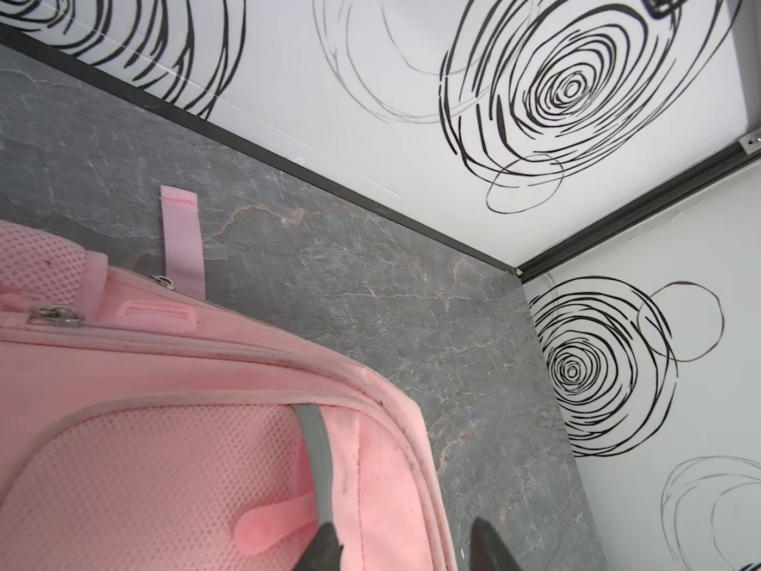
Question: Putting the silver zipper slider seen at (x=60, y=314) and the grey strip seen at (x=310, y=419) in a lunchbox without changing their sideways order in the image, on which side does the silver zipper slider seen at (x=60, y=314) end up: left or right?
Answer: Left.

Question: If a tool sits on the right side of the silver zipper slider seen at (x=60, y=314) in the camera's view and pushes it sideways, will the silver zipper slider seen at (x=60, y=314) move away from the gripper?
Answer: Yes.

